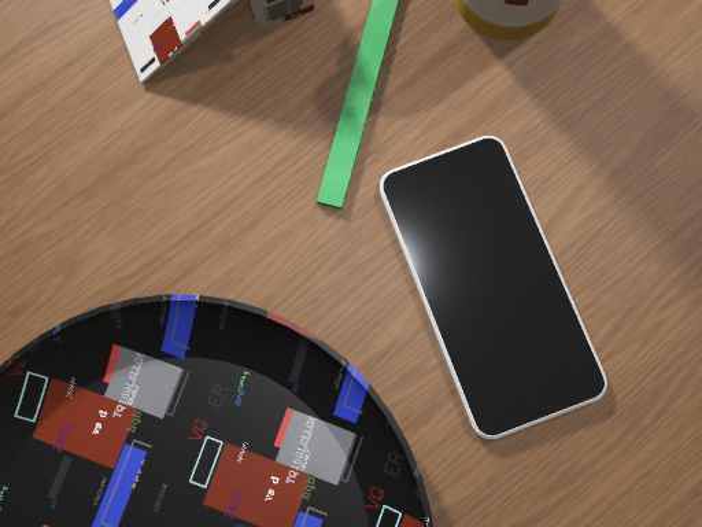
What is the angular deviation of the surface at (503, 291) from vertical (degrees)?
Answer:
90
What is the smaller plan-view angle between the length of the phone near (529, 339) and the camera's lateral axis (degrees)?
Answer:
70
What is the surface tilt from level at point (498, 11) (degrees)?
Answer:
90
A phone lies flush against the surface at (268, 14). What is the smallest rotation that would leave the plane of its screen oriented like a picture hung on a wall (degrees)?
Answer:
0
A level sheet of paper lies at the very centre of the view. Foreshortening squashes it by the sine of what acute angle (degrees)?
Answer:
79
